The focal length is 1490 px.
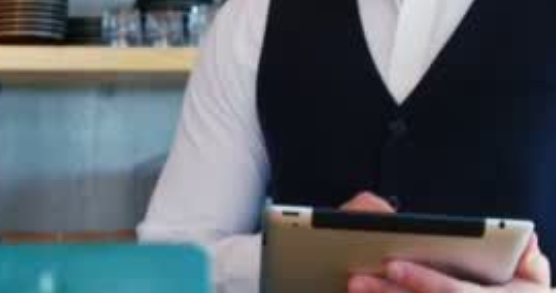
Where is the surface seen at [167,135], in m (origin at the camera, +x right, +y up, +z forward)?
(-0.23, 0.02, 3.11)

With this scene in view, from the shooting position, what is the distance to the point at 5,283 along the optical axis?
42 centimetres

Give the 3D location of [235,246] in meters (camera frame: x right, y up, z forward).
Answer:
(-0.04, -0.10, 1.50)

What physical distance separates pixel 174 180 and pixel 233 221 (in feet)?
0.27

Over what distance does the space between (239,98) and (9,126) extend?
5.02ft

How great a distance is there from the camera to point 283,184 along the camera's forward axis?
61.6 inches

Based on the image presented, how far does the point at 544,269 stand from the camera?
1229mm

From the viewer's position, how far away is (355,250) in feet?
4.02

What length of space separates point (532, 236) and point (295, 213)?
19 cm

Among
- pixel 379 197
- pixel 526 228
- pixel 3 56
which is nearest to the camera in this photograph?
pixel 526 228

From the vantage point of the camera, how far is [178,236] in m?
1.56

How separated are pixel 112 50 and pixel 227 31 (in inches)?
45.1

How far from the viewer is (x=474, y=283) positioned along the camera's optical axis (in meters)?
1.23

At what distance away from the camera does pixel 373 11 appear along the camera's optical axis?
161 centimetres

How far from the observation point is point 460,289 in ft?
3.89

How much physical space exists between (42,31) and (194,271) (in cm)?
237

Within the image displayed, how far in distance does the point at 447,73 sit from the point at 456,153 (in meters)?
0.08

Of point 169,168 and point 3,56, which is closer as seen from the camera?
point 169,168

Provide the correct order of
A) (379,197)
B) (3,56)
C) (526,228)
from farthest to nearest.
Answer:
(3,56)
(379,197)
(526,228)

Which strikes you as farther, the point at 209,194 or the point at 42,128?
the point at 42,128

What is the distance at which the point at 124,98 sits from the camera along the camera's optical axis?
10.1 feet

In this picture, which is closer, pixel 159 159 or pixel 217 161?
pixel 217 161

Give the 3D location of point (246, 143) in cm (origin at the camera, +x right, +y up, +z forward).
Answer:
(-3, 0, 160)
